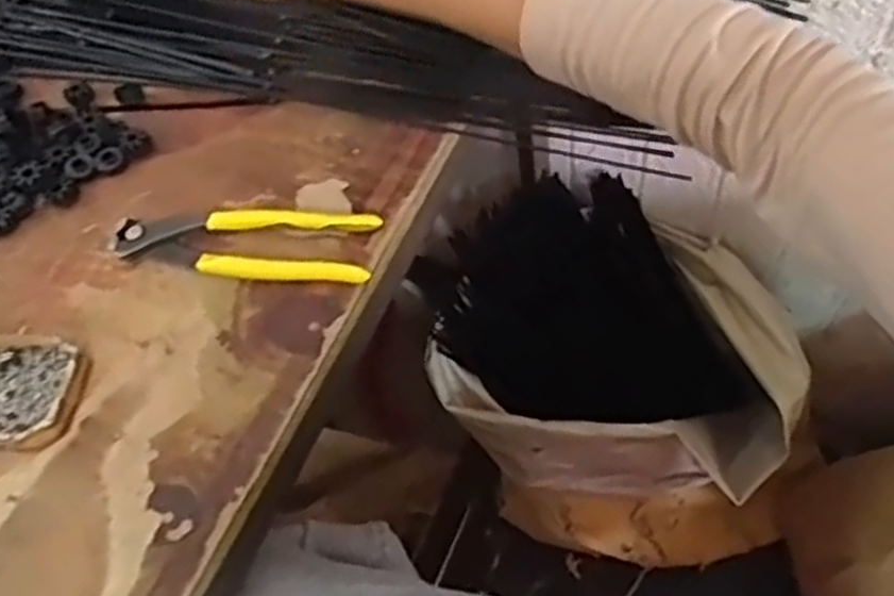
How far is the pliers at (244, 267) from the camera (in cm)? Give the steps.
Edge pixels: (125, 221), (377, 231)
True size across the view ≈ 16.1 cm
Apparent size = √((377 − 125)² + (231 − 221)²) = 252 px
Focal length ≈ 820 px
Depth = focal length × true size ÷ apparent size = 820 × 16.1 ÷ 252 = 52.4 cm
